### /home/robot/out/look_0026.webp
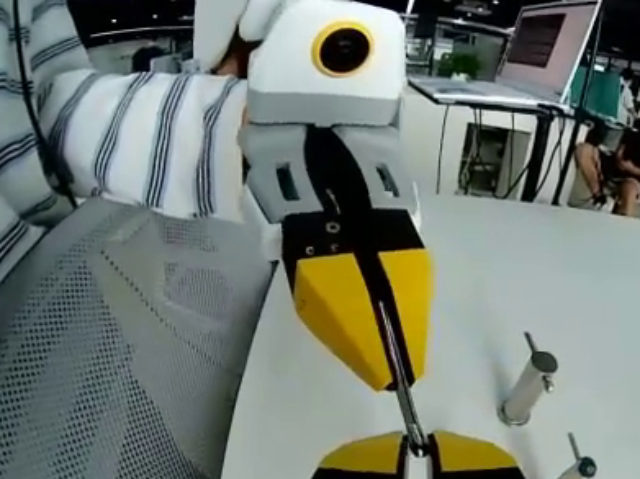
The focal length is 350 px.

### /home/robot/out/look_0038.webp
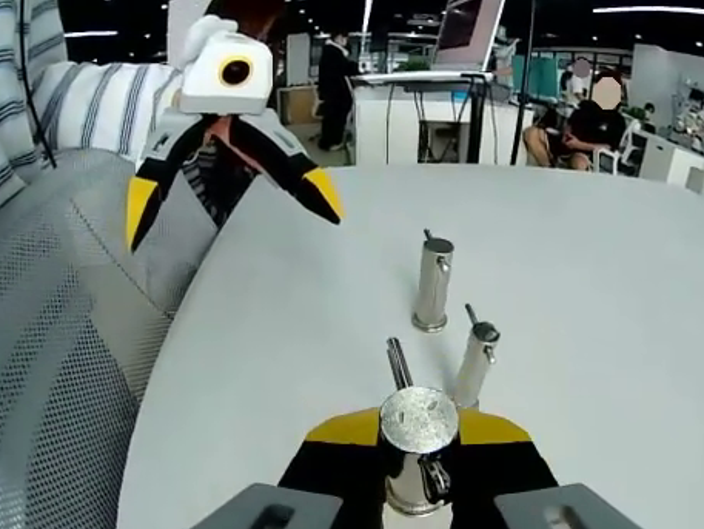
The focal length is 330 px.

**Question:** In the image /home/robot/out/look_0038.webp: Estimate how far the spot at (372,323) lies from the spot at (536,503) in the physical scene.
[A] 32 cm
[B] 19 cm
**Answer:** B

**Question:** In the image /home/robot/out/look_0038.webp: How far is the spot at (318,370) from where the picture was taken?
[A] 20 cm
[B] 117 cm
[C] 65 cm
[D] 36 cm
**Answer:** A

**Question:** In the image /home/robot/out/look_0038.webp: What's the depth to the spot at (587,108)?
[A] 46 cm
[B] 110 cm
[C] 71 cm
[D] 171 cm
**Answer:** D

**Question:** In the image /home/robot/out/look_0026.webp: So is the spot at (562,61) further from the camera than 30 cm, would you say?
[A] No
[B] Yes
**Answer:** B

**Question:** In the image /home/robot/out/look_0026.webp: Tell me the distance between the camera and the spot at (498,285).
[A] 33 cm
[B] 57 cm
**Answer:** A

